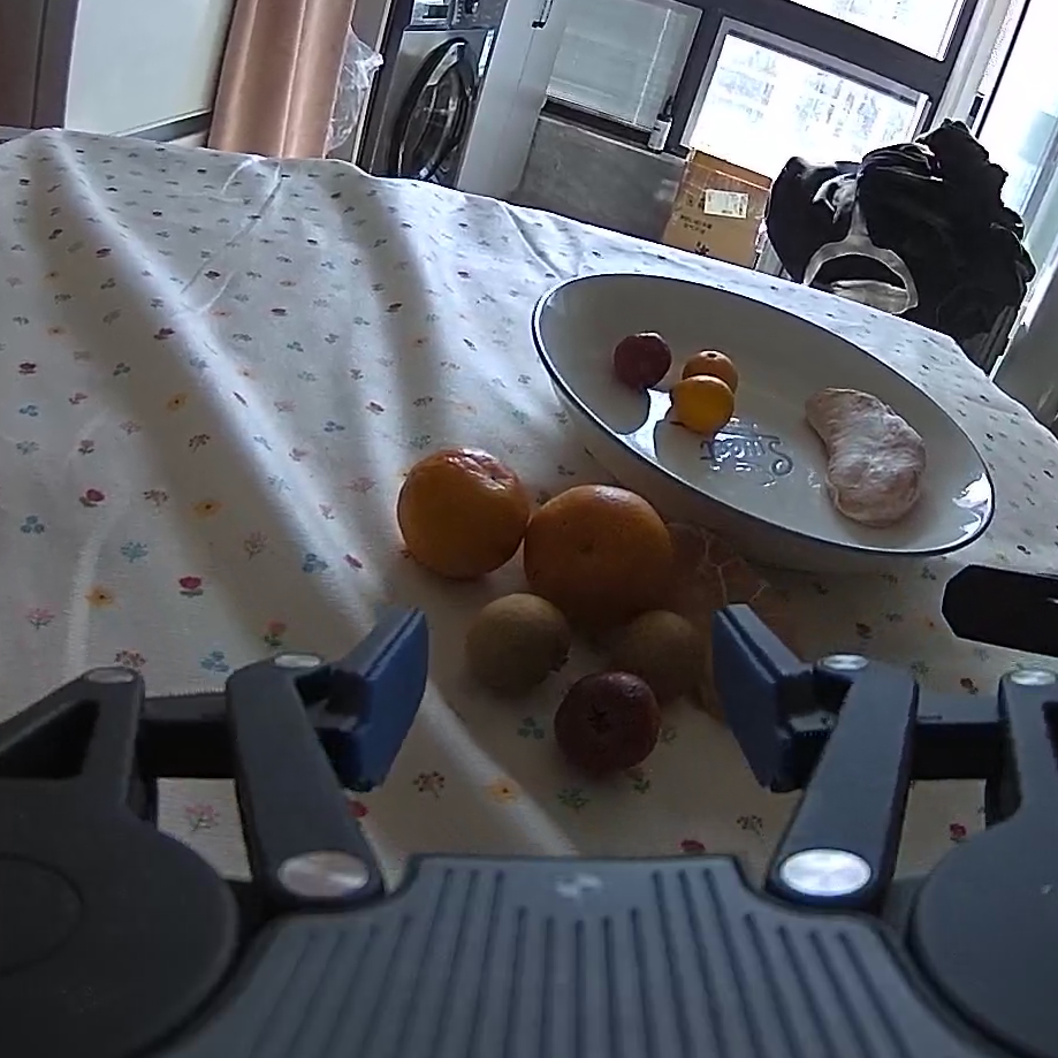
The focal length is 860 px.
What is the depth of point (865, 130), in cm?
273.2
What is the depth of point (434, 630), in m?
0.234
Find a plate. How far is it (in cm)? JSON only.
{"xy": [753, 480], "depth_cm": 34.9}
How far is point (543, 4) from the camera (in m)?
2.381
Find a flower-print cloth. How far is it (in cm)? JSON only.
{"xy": [94, 403], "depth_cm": 26.7}
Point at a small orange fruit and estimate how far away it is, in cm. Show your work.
Location: (465, 507)
Edges: (402, 486), (521, 539)
Size in pixels = √((521 - 402)² + (539 - 486)²) = 130 px
Real size ≈ 3.8 cm
Depth = focal length × real size / size in pixels = 860 × 3.8 / 130 = 25.1 cm
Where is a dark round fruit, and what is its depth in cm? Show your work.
Location: (606, 725)
Edges: (555, 733), (659, 712)
Size in pixels = √((659 - 555)² + (733 - 712)²) = 106 px
Real size ≈ 2.6 cm
Depth = focal length × real size / size in pixels = 860 × 2.6 / 106 = 21.1 cm
